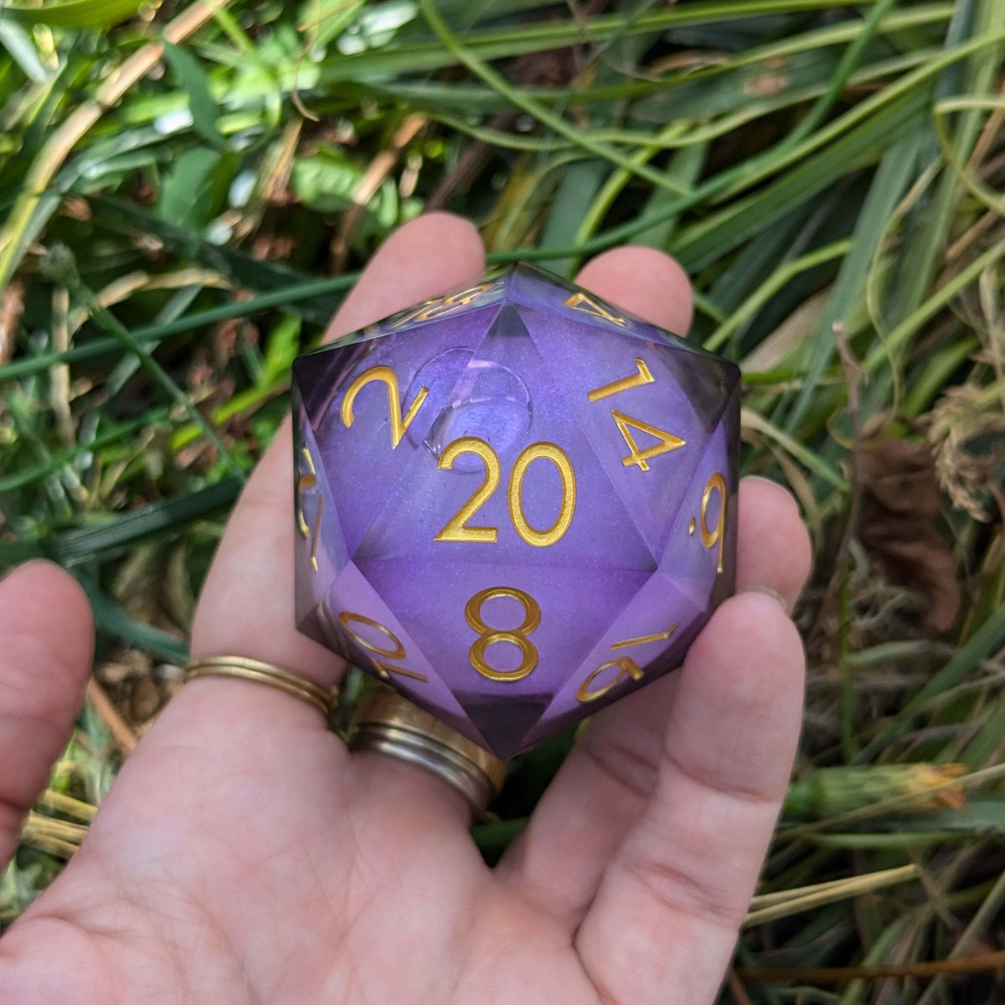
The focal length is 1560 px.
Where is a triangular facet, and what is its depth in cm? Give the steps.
Pixel: (506, 474)
Endpoints: (443, 411), (642, 570)
Span in pixels = √((642 − 443)² + (570 − 411)²) = 255 px
Physical span ≈ 2.5 cm
Distance from the camera = focal length × physical span ÷ span in pixels = 1560 × 2.5 ÷ 255 = 15.3 cm
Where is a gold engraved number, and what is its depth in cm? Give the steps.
Pixel: (516, 493)
Endpoints: (438, 466), (575, 492)
Span in pixels = √((575 − 438)² + (492 − 466)²) = 139 px
Physical span ≈ 1.3 cm
Distance from the camera = focal length × physical span ÷ span in pixels = 1560 × 1.3 ÷ 139 = 14.6 cm
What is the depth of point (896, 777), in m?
0.183
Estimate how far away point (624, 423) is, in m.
0.153
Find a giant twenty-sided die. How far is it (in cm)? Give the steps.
Pixel: (515, 503)
Endpoints: (297, 607), (736, 395)
Span in pixels = √((736 − 297)² + (607 − 395)²) = 488 px
Physical span ≈ 4.8 cm
Distance from the camera = focal length × physical span ÷ span in pixels = 1560 × 4.8 ÷ 488 = 15.3 cm
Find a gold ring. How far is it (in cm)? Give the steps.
Pixel: (427, 745)
Endpoints: (359, 707), (500, 788)
Span in pixels = √((500 − 359)² + (788 − 707)²) = 163 px
Physical span ≈ 1.9 cm
Distance from the camera = focal length × physical span ÷ span in pixels = 1560 × 1.9 ÷ 163 = 18.2 cm
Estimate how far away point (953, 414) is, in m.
0.189
